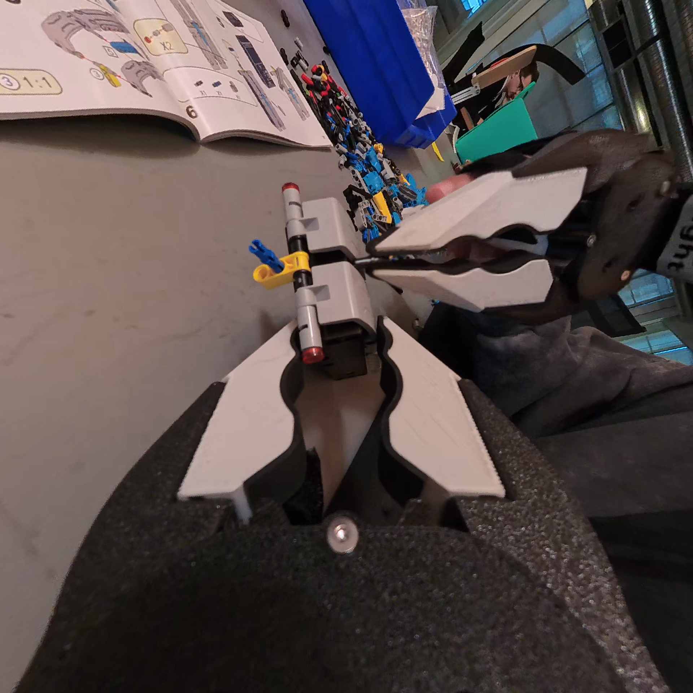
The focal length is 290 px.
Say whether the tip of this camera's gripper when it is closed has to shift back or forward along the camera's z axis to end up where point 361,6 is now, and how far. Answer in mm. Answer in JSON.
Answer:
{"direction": "forward", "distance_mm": 227}

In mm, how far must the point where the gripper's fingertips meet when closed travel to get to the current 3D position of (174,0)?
241

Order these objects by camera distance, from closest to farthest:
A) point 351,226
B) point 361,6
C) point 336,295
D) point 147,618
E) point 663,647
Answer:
point 147,618
point 336,295
point 351,226
point 663,647
point 361,6

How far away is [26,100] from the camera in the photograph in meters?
0.114

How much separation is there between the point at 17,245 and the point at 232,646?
148 mm

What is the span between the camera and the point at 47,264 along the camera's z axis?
0.112m

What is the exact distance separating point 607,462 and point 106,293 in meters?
0.350

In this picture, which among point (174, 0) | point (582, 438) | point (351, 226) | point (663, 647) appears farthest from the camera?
point (582, 438)

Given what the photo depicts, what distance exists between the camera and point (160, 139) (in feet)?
0.546

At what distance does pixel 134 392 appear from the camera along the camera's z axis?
0.120 meters

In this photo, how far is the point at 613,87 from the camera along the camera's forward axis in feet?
14.793

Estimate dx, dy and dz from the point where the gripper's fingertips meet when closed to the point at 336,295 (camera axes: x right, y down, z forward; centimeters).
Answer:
(-0.4, -0.5, -4.3)

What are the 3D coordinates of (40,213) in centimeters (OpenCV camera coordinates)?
(-12.1, -5.3, 11.5)

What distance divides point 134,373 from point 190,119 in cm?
16.6

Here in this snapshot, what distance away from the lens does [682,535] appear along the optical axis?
189 mm

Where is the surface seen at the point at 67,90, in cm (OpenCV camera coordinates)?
(-11.8, -10.8, 12.3)

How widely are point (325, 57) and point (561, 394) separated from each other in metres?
0.530

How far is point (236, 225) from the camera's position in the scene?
0.190 meters

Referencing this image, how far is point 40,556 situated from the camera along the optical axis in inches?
3.51

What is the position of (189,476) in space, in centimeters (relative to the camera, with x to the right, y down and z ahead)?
(-3.5, 2.9, 6.5)

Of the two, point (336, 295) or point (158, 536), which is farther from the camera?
point (336, 295)

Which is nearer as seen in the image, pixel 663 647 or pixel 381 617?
pixel 381 617

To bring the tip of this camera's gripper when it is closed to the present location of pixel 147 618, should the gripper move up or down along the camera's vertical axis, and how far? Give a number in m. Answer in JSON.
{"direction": "down", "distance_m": 0.054}

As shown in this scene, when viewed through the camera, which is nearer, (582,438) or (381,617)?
(381,617)

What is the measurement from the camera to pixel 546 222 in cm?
13.4

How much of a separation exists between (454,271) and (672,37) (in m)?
6.275

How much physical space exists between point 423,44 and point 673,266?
512mm
